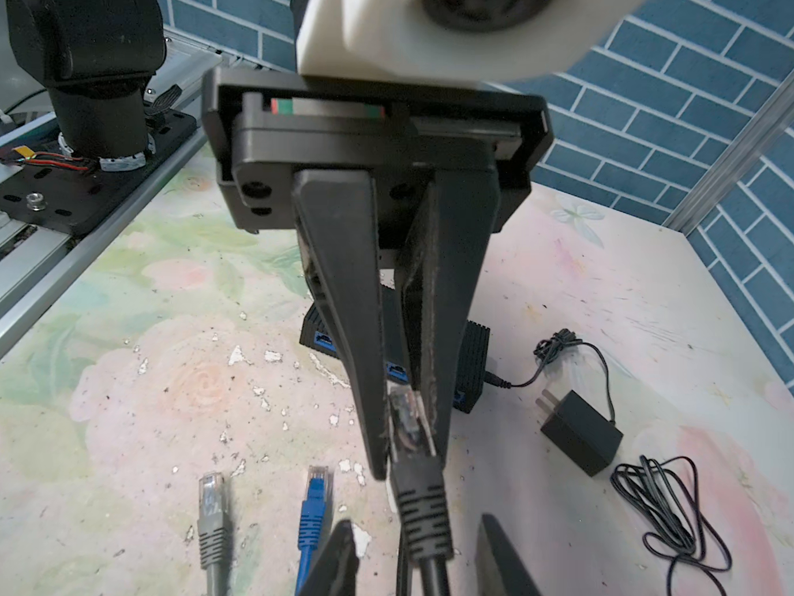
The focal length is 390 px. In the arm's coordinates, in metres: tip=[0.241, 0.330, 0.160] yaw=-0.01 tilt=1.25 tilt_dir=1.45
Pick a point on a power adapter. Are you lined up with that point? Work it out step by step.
Power adapter: at (582, 432)
Where the gripper would land if lowered vertically: (406, 537)
Offset right in the image ~ 0.177 m
Offset up in the image ~ 0.114 m
Image right, in the arm's axes = (cos(yaw), sin(yaw)) = (cos(-0.01), sin(-0.01)) = (1.000, -0.010)
Image up, in the arm's axes = (-sin(yaw), cos(yaw)) = (0.010, 1.000)
Move = offset right * image right + offset up * image up = 0.177 * (1.000, -0.010) + 0.114 * (0.010, 1.000) = (0.178, 0.112) m
Target = tip + move = (0.241, 0.330) + (0.178, 0.112) = (0.419, 0.442) m
Length of the move = sqrt(0.178**2 + 0.112**2) = 0.210 m
Lined up (within 0.02 m)? 0.210 >= 0.02, so no
